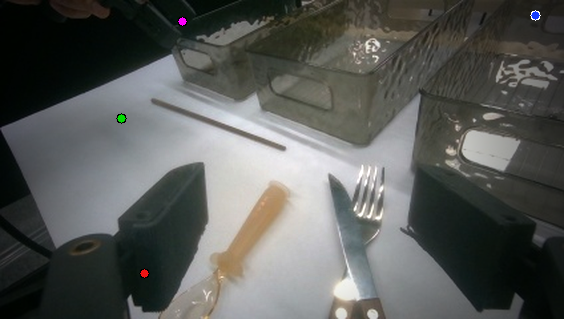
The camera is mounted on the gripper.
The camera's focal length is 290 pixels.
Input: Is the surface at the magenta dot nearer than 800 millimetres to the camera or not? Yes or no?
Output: Yes
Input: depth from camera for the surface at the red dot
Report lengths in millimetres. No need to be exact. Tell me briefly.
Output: 65 millimetres, roughly.
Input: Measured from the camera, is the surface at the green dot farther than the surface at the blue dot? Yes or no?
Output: Yes
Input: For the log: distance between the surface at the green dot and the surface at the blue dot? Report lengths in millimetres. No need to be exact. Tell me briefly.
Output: Best guess: 529 millimetres.
